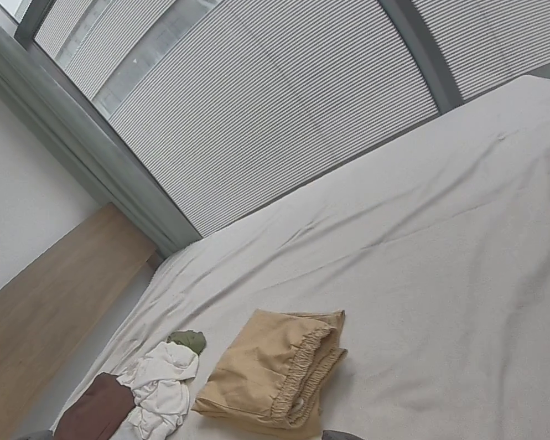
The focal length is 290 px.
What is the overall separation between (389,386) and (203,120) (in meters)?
1.320

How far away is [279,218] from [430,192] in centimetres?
55.3

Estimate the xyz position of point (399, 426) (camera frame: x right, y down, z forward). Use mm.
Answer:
(166, 228, 286)

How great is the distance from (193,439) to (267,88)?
4.290 ft

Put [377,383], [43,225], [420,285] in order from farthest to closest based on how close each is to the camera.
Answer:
[43,225], [420,285], [377,383]

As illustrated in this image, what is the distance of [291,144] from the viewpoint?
4.477 feet

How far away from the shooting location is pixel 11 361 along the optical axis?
2.080 feet

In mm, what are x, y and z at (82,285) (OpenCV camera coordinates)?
(-840, 263, 1052)

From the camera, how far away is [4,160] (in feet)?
3.336

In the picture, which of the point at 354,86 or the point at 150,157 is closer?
the point at 354,86

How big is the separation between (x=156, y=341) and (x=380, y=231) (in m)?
0.686

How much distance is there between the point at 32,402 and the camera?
61.4 centimetres

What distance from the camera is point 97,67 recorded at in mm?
1263

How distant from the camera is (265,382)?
379 millimetres

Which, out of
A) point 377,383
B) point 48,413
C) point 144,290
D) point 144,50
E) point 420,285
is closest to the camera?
point 377,383

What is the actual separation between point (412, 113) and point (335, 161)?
0.399 metres

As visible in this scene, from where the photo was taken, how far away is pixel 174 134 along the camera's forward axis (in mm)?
1399

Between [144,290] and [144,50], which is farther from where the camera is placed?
[144,290]

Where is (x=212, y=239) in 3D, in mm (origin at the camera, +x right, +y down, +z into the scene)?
(-299, 89, 1386)

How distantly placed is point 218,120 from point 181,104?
0.193m

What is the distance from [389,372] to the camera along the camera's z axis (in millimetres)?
361

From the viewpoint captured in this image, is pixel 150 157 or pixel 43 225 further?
pixel 150 157

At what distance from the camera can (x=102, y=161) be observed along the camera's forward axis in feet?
4.277
